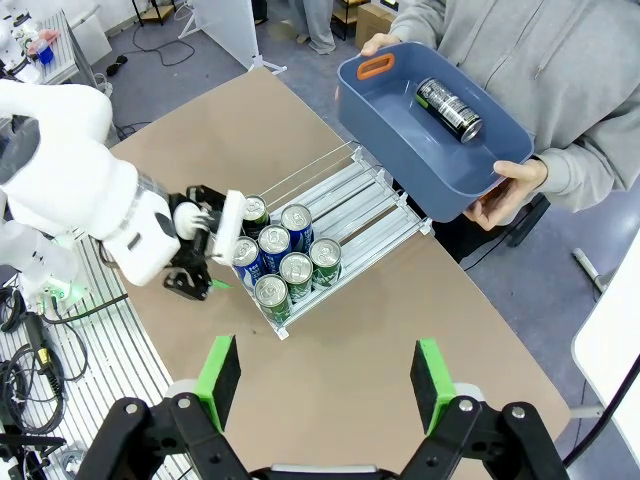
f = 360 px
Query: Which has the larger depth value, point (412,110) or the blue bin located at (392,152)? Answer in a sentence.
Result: Of point (412,110) and the blue bin located at (392,152), the camera is farther from point (412,110).
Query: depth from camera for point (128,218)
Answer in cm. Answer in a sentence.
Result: Point (128,218) is at a depth of 32.5 cm.
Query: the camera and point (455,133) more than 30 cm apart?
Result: yep
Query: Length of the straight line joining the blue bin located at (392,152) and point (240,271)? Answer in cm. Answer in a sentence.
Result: Between the blue bin located at (392,152) and point (240,271), the distance is 30.5 cm.
